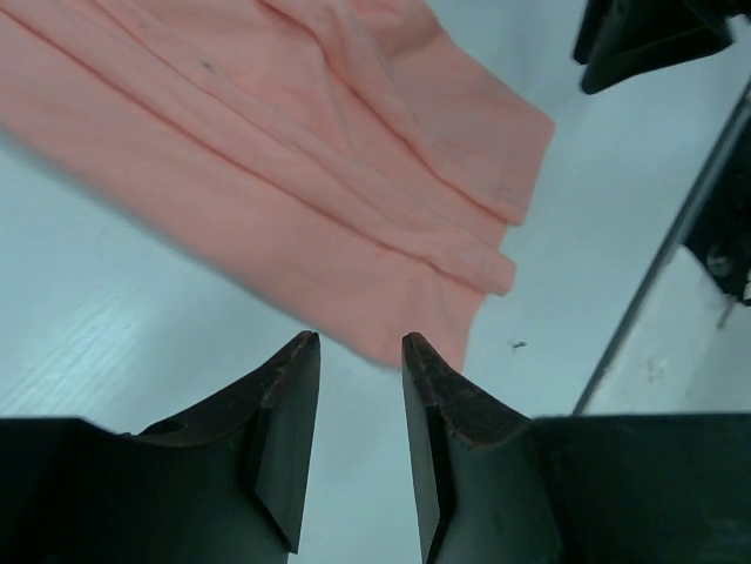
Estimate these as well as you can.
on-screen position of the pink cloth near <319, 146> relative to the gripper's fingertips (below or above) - above
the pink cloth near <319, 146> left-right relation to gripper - left
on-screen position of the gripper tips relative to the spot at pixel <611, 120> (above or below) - below
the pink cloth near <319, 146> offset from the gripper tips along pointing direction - 152mm
